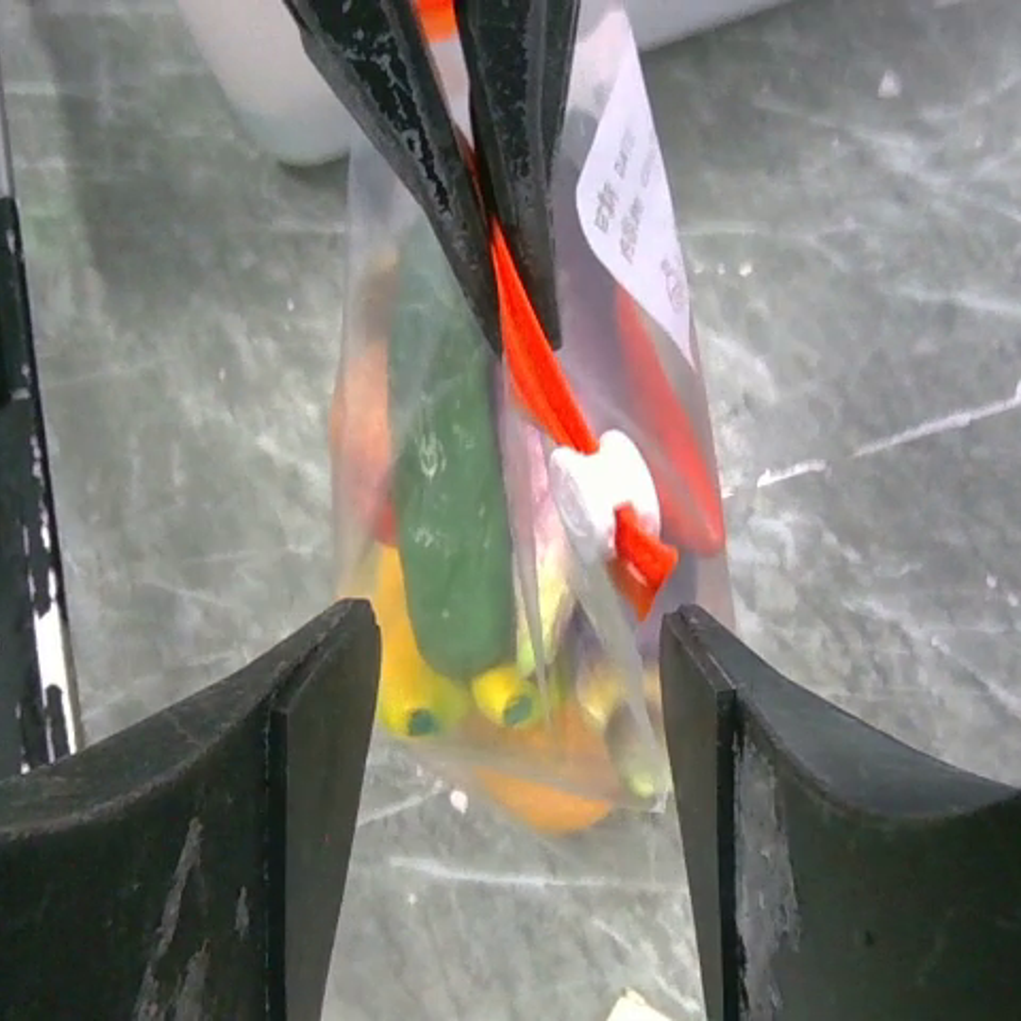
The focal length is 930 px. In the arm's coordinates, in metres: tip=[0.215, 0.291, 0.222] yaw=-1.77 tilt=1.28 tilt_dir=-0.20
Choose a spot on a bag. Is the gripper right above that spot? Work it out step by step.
Bag: at (520, 622)
Going straight down, the gripper lands at: (536, 729)
Offset right in the image ≈ -0.004 m
Offset up in the image ≈ 0.026 m
Image right, in the arm's axes = (cos(yaw), sin(yaw)) = (cos(-1.77), sin(-1.77)) = (-0.198, -0.980)
Image up, in the arm's axes = (-sin(yaw), cos(yaw)) = (0.980, -0.198)
Move = offset right × image right + offset up × image up = -0.004 × (-0.198, -0.980) + 0.026 × (0.980, -0.198) = (0.026, -0.001) m
New position = tip + move = (0.215, 0.291) + (0.026, -0.001) = (0.241, 0.290) m
Distance to move = √(0.026² + (-0.001)²) = 0.026 m
Lined up (within 0.02 m)? 0.026 ≥ 0.02, so no
